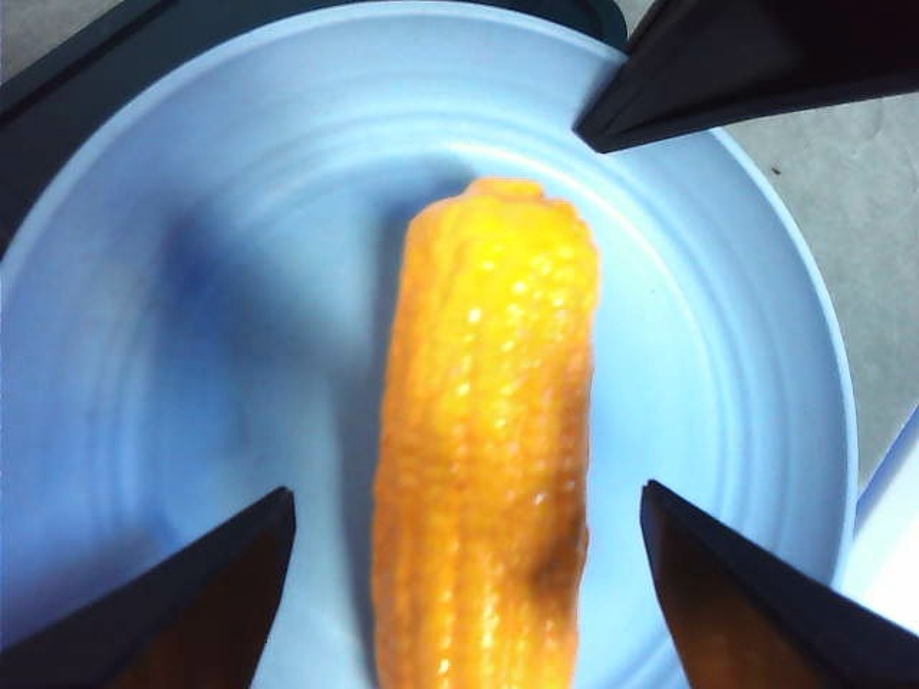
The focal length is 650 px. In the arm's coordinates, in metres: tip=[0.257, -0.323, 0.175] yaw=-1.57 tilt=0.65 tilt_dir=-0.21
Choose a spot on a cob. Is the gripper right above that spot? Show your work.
Cob: at (481, 461)
Spot straight below the gripper: (456, 506)
Gap right in the image ≈ 0.005 m
Gap up in the image ≈ 0.011 m
Image right, in the arm's axes = (cos(yaw), sin(yaw)) = (cos(-1.57), sin(-1.57)) = (0.001, -1.000)
Image up, in the arm's axes = (-sin(yaw), cos(yaw)) = (1.000, 0.001)
Move = gap right * image right + gap up * image up = 0.005 * (0.001, -1.000) + 0.011 * (1.000, 0.001) = (0.011, -0.005) m
New position = tip + move = (0.257, -0.323) + (0.011, -0.005) = (0.268, -0.328) m
Length of the move = sqrt(0.011^2 + (-0.005)^2) = 0.012 m
Lined up (within 0.02 m)? 0.012 < 0.02, so yes
